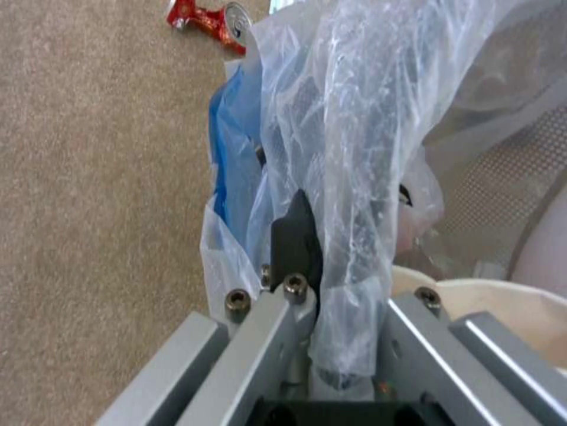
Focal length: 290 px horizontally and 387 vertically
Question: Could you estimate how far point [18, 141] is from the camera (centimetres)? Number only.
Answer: 33.1

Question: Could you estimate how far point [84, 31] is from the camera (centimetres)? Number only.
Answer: 38.6

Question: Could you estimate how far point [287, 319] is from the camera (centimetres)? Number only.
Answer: 8.6

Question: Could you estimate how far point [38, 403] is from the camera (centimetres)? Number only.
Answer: 27.2

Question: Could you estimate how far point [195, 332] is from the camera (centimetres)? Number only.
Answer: 7.9

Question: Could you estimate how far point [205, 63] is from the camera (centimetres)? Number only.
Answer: 41.2

